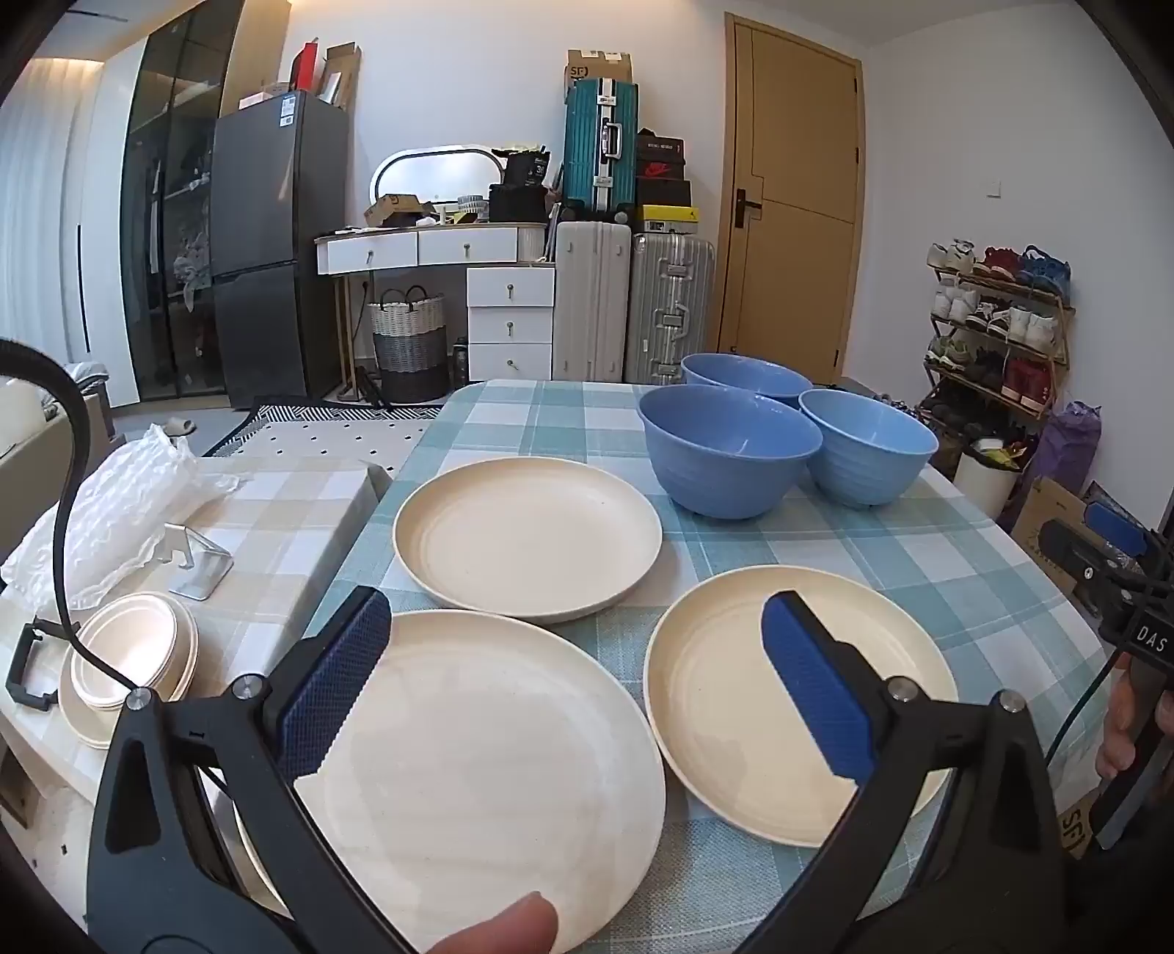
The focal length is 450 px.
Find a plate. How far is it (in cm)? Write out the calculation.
Position in the image: (527, 538)
Opposite edges: (398, 514), (654, 559)
Span in the image = sqrt((654 - 398)**2 + (559 - 514)**2) = 260 px
Actual span ~ 24.2 cm
Distance from the camera = focal length * actual span / span in the image = 450 * 24.2 / 260 = 41.9 cm
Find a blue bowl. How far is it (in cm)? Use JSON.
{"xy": [874, 455], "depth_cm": 43.0}
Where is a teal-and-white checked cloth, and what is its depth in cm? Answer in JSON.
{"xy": [899, 548], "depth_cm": 43.8}
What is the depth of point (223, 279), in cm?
180.5
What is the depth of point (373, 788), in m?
0.184
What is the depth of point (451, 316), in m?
2.465
